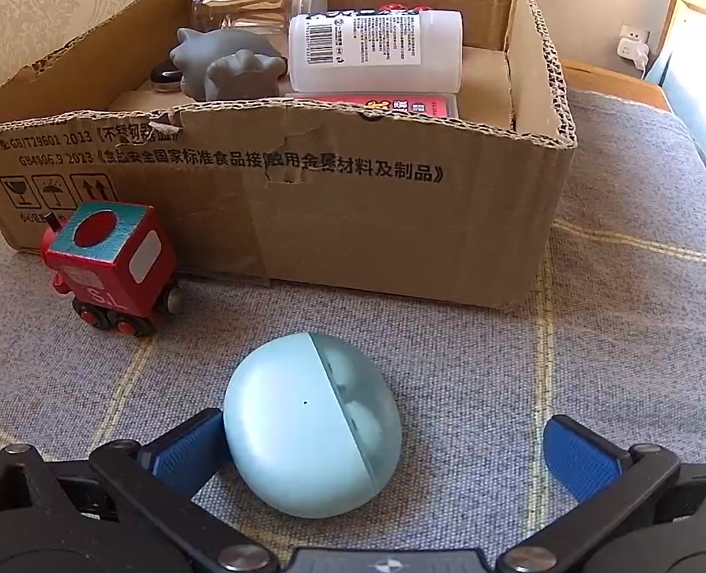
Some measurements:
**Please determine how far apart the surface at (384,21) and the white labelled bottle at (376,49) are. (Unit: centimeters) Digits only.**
1.5

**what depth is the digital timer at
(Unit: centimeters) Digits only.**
no digital timer in view

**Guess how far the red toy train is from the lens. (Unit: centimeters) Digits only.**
14.0

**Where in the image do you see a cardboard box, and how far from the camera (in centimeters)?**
(340,196), 14.5 centimetres

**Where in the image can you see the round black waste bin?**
no round black waste bin visible

